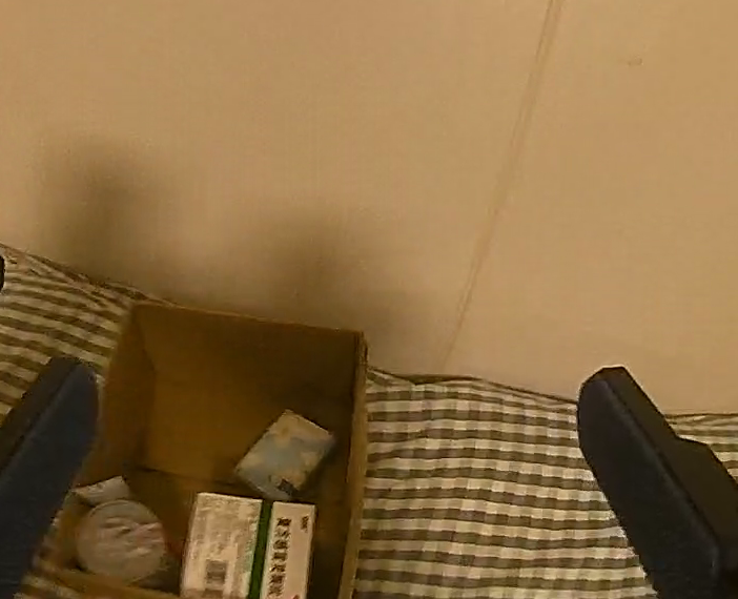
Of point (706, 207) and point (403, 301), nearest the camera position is point (706, 207).
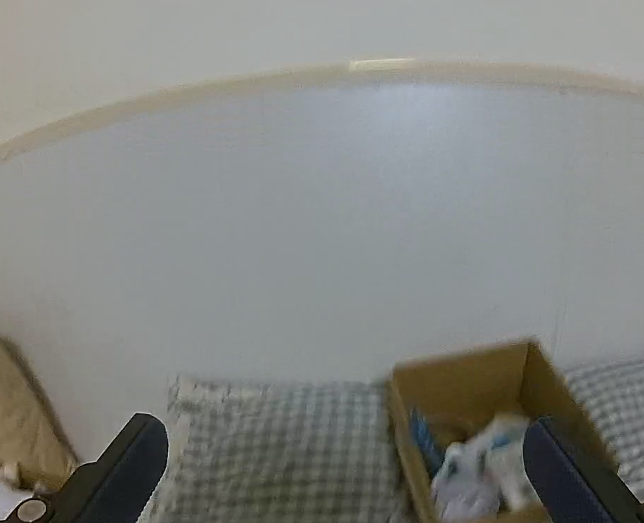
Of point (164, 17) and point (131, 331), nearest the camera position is point (164, 17).
